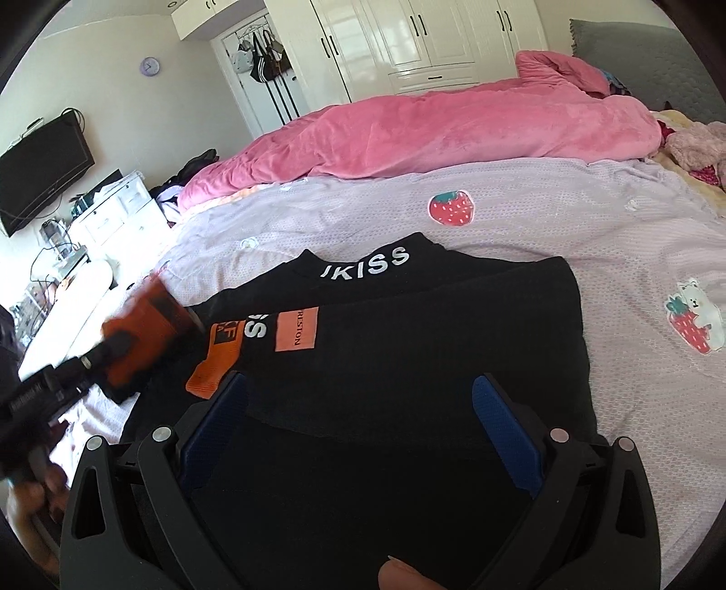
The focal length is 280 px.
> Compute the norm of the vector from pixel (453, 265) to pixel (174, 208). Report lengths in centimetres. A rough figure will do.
Approx. 181 cm
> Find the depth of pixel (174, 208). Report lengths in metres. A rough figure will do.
Approx. 1.41 m
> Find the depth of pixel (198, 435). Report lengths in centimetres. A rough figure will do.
Approx. 7 cm
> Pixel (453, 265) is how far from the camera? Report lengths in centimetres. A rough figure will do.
Approx. 25 cm
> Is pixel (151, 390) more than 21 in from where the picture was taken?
No
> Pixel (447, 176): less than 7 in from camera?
No
